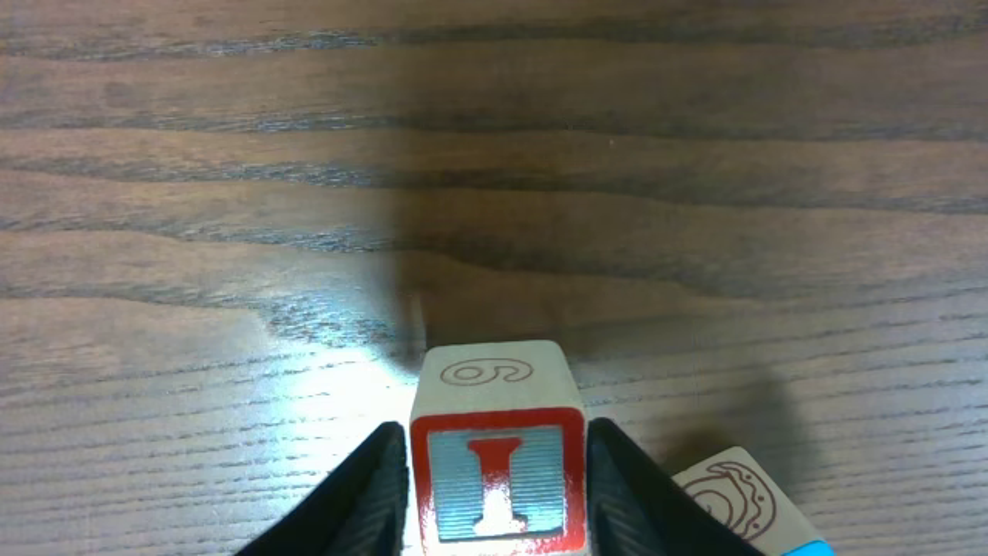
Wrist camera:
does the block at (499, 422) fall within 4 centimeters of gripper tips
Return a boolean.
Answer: True
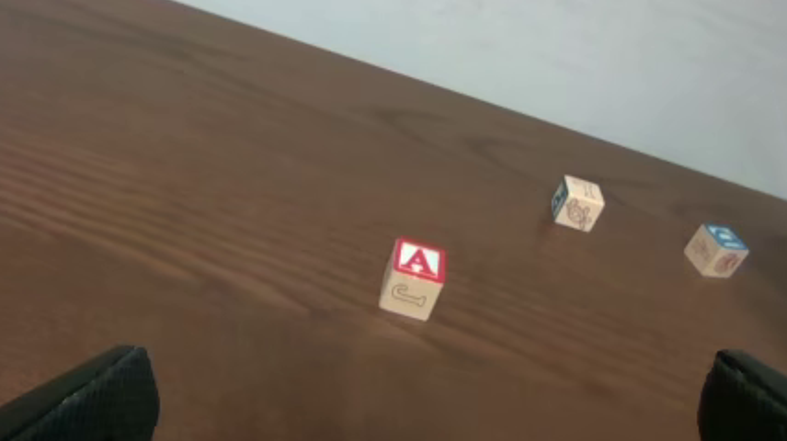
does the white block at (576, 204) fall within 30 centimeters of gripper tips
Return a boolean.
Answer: False
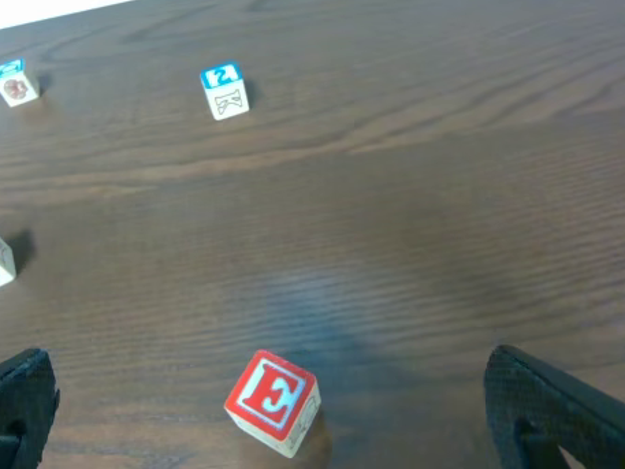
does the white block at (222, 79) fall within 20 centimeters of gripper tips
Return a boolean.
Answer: False
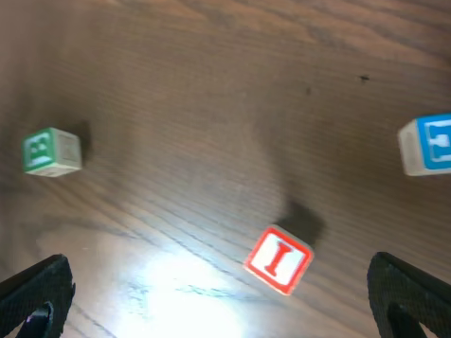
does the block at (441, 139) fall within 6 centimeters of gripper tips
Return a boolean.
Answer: False
